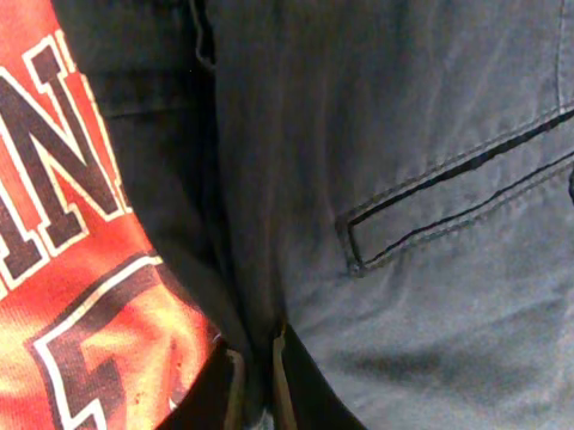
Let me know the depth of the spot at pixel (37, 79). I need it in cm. roughly 8.1 cm
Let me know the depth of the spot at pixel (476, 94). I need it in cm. roughly 10.4 cm
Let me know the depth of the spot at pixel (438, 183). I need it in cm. roughly 10.5 cm
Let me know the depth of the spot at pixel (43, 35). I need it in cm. roughly 8.0 cm
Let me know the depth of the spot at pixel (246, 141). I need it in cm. roughly 8.8 cm
